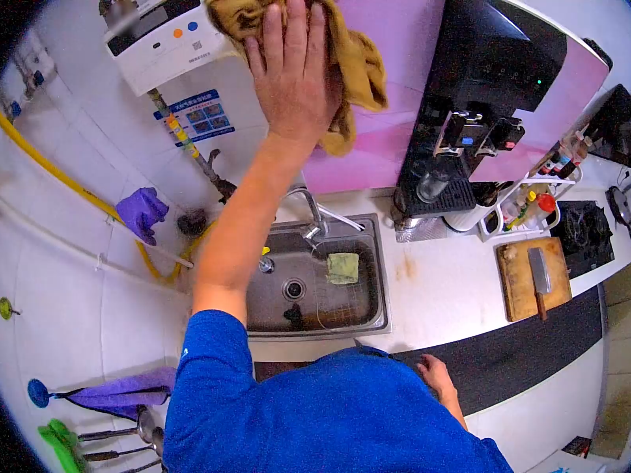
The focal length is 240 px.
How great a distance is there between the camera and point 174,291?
0.734 meters

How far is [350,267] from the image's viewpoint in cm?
93.7

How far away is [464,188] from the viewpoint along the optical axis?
1.448ft

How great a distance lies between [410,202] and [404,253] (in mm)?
425

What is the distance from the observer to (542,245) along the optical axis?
756 millimetres

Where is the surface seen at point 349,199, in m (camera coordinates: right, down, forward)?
(0.129, -0.140, 0.915)

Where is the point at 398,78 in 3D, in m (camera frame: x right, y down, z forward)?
(0.095, -0.192, 0.234)

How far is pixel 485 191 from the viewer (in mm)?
607

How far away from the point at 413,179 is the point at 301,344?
0.691 m

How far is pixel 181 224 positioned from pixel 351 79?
918 mm

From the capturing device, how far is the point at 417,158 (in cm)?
42.3

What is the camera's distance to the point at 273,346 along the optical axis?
2.744 ft

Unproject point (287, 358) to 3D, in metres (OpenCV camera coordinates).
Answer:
(-0.108, 0.432, 0.780)

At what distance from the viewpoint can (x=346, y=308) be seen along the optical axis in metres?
0.908

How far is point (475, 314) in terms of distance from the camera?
2.376 ft
